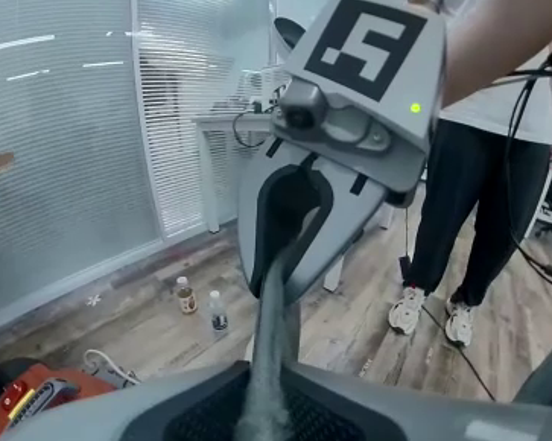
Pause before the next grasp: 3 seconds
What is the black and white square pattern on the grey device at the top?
A fiducial marker.

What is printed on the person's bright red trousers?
The trousers are black, not red.

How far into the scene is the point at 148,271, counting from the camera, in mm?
1150 mm

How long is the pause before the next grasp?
The pause before the next grasp is 3 seconds.

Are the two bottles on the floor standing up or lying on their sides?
Both bottles are standing upright.

